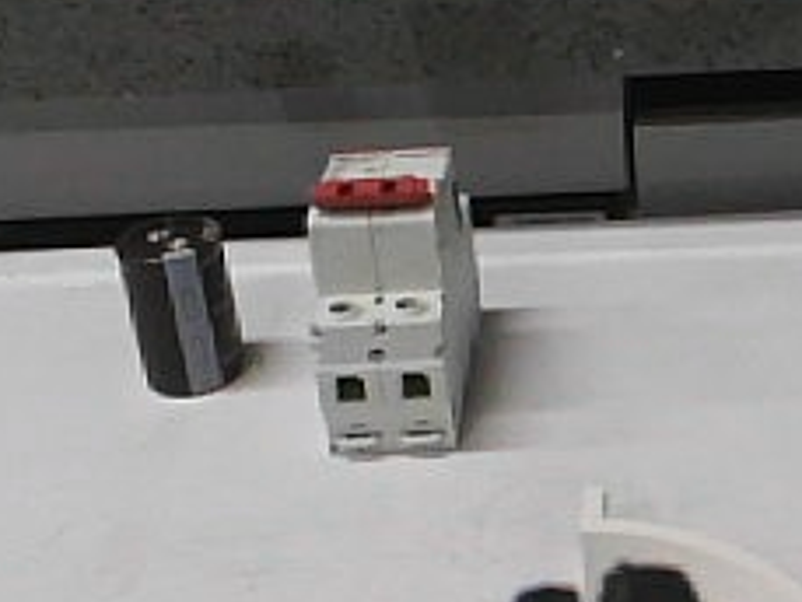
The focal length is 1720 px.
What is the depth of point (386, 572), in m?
0.423
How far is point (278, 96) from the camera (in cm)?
56.6
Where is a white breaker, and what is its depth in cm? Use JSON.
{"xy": [390, 222], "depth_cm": 45.1}
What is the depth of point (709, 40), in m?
0.538
